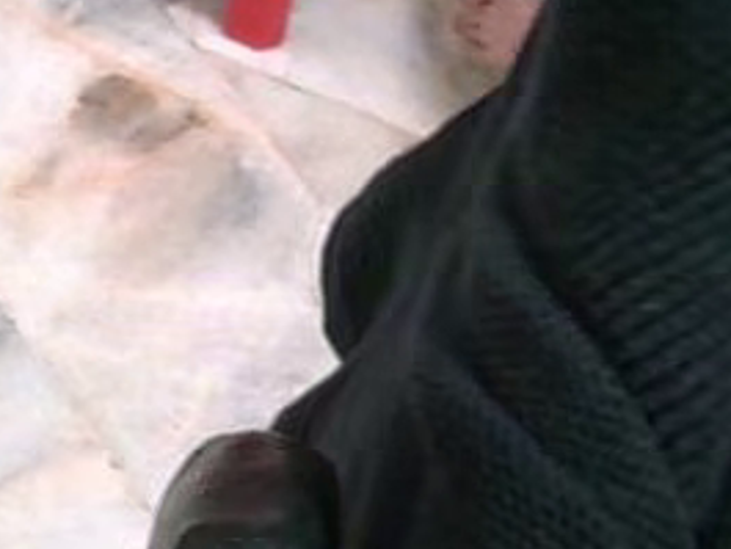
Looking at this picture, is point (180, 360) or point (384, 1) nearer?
point (180, 360)

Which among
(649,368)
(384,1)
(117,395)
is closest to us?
(649,368)

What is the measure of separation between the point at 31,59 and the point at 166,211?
0.196 metres

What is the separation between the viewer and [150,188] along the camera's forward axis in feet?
3.351

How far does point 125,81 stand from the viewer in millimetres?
1088

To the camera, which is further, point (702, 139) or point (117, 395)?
point (117, 395)

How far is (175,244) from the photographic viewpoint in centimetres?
99.5

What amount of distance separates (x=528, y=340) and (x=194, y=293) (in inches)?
36.21

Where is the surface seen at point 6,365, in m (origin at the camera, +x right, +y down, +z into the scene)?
(-0.276, 0.072, 0.867)

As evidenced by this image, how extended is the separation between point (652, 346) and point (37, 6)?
1.118 meters

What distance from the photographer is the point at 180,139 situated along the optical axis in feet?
3.512

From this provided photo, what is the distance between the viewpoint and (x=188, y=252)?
996 mm

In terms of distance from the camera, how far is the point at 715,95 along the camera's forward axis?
65mm

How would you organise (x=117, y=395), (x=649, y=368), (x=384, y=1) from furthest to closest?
(x=384, y=1) > (x=117, y=395) > (x=649, y=368)

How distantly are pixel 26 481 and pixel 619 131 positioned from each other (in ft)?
2.659

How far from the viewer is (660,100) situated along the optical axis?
66mm

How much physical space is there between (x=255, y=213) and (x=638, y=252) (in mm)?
995

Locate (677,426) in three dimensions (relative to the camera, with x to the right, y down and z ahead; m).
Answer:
(0.018, 0.009, 0.064)

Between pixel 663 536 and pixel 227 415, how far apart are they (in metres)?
0.864

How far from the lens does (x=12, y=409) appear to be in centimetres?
84.5

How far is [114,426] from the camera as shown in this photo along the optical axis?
2.847 feet

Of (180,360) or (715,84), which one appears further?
(180,360)

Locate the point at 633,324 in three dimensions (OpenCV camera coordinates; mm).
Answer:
(15, 3, 64)
